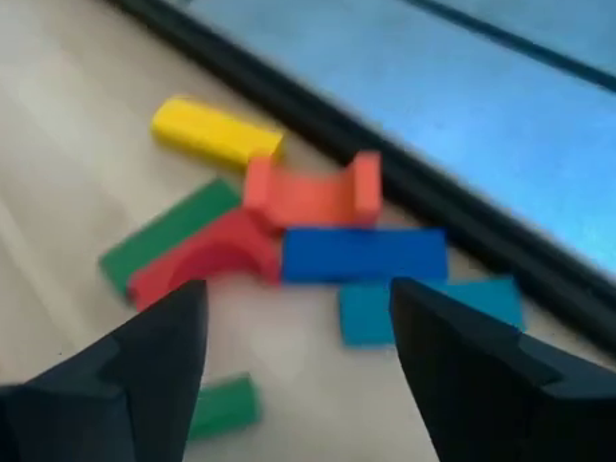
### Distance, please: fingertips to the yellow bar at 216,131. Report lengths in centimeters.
15.5

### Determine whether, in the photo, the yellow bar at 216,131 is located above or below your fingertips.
above

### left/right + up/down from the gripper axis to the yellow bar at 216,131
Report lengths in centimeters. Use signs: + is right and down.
-3.3, -2.5

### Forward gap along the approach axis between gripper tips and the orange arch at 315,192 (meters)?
0.113

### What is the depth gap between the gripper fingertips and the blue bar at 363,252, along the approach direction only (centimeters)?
8.7

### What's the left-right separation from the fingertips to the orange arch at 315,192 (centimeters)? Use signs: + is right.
1.8

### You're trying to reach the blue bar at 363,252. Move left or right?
right

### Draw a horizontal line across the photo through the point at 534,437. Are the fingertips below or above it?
above

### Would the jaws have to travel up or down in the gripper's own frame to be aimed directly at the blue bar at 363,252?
down

